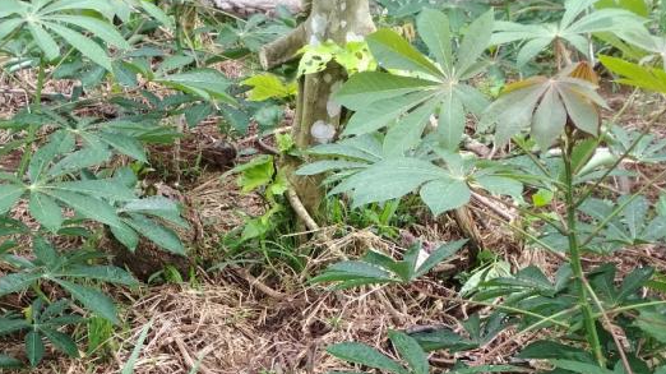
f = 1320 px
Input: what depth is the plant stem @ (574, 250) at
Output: 5.6 feet.
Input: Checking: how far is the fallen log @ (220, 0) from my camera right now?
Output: 10.1 feet.
